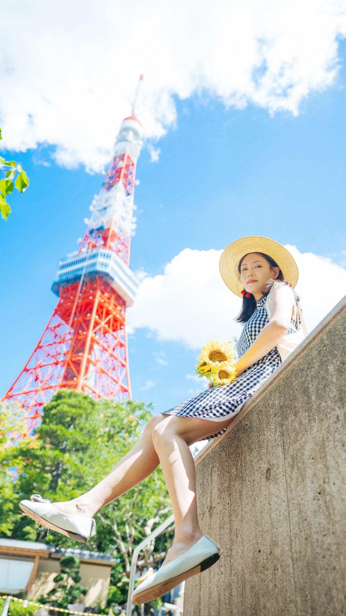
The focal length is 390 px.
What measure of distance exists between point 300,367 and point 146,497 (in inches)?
488

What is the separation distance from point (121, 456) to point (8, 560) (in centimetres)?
463

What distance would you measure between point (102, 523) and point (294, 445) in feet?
46.4

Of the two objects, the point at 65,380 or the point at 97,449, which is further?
the point at 65,380

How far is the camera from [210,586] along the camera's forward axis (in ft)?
5.29

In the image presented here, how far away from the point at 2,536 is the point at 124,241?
2271 centimetres

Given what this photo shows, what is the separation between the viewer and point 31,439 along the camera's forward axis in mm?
14148

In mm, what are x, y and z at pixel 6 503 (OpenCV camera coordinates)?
(-5256, 6148, 12405)

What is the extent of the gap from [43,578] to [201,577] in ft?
47.9

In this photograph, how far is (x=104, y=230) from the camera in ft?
105

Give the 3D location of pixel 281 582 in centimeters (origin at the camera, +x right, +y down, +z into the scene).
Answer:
(30, 76, 110)

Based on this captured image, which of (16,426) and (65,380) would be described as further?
(65,380)

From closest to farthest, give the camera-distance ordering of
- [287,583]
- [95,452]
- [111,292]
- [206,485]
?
[287,583], [206,485], [95,452], [111,292]

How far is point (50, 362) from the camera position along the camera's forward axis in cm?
2439

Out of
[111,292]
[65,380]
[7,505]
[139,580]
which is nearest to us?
[139,580]

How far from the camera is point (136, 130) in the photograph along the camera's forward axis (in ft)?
125

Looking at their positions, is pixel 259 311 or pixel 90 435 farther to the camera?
pixel 90 435

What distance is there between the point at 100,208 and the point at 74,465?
79.8 feet

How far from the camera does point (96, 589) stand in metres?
13.5

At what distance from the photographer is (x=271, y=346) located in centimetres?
170

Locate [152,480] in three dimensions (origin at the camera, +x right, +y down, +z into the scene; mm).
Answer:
(-656, 5488, 12561)

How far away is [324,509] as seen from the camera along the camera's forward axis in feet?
3.28

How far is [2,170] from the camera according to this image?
6.69 ft
